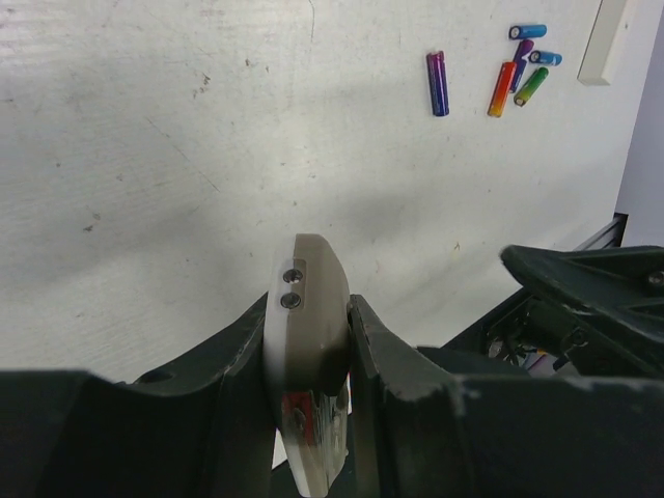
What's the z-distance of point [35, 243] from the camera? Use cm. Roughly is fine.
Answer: 17 centimeters from the camera.
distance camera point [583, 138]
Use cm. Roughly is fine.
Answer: 48 centimeters from the camera.
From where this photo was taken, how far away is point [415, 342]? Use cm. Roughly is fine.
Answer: About 37 centimeters.
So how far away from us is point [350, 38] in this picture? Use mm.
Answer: Close to 231 millimeters.
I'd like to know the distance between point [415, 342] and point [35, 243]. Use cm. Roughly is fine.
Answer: Roughly 30 centimeters.
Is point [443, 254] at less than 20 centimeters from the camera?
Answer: No
